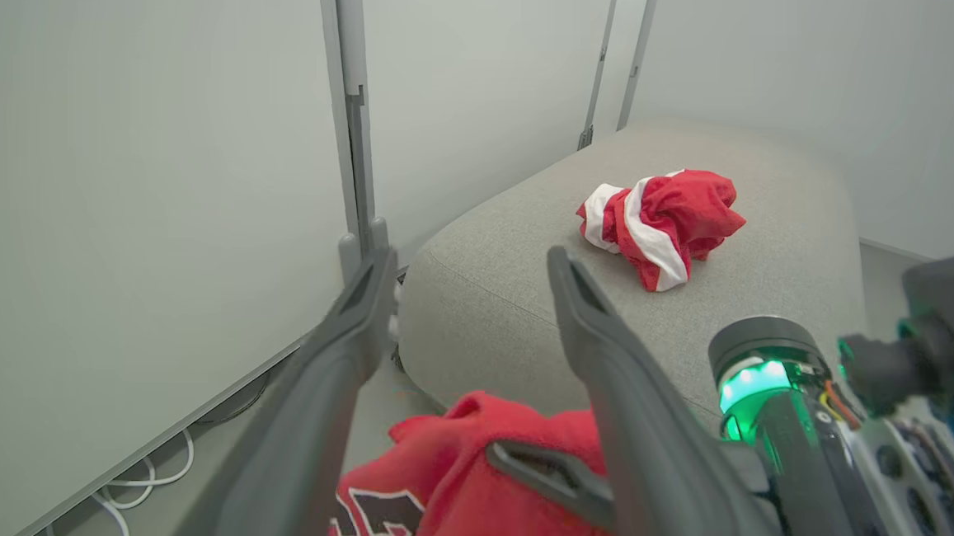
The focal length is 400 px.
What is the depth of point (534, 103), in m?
1.188
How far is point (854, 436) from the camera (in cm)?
11.3
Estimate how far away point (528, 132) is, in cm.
121.8
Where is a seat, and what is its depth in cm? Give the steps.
Position in the image: (493, 299)
Opposite edges: (419, 248), (863, 292)
Size in the image = sqrt((863 - 419)**2 + (292 - 248)**2) = 446 px
Physical size ~ 59.3 cm
Distance = focal length * physical size / size in the image = 400 * 59.3 / 446 = 53.2 cm
